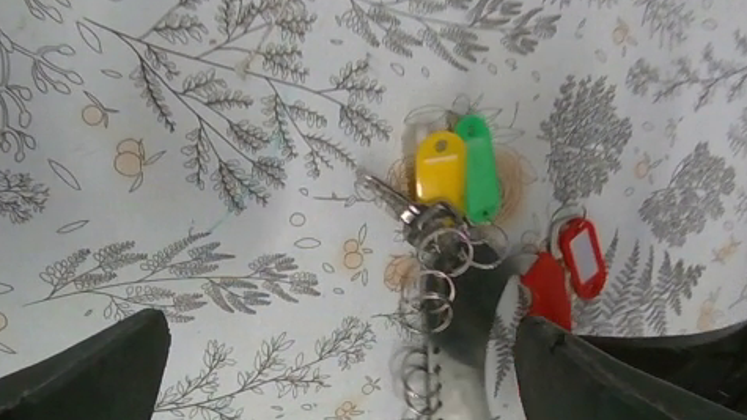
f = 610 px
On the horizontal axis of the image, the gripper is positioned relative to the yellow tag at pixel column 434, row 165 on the left.
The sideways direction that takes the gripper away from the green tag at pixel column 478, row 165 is left.
